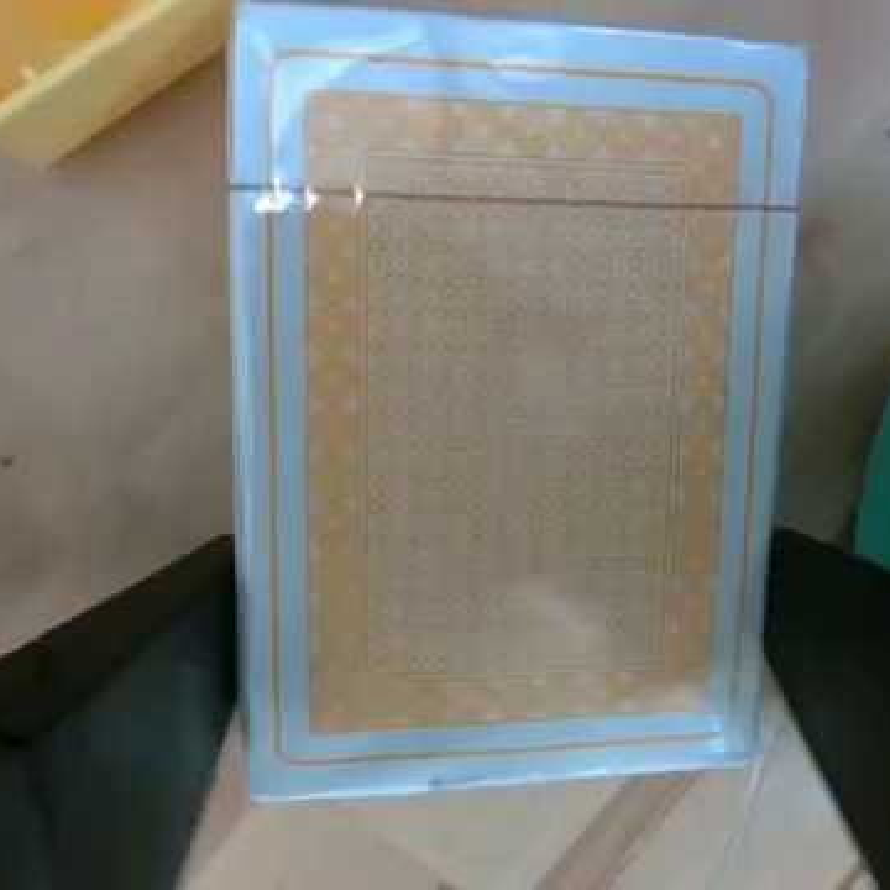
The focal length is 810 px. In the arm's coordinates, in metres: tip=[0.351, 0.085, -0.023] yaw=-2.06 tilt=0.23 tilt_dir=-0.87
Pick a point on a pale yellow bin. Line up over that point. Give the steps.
Pale yellow bin: at (43, 65)
Where the gripper would land: (524, 581)
Offset right in the picture ≈ -0.053 m
Offset up in the picture ≈ 0.060 m
Picture right, in the arm's axes = (cos(yaw), sin(yaw)) = (cos(-2.06), sin(-2.06)) = (-0.470, -0.883)
Picture up, in the arm's axes = (-sin(yaw), cos(yaw)) = (0.883, -0.470)
Move = offset right * picture right + offset up * picture up = -0.053 * (-0.470, -0.883) + 0.060 * (0.883, -0.470) = (0.078, 0.019) m
New position = tip + move = (0.351, 0.085) + (0.078, 0.019) = (0.429, 0.104) m
Distance to move = sqrt(0.078^2 + 0.019^2) = 0.080 m
Lined up before the move (within 0.02 m)? 0.080 >= 0.02, so no
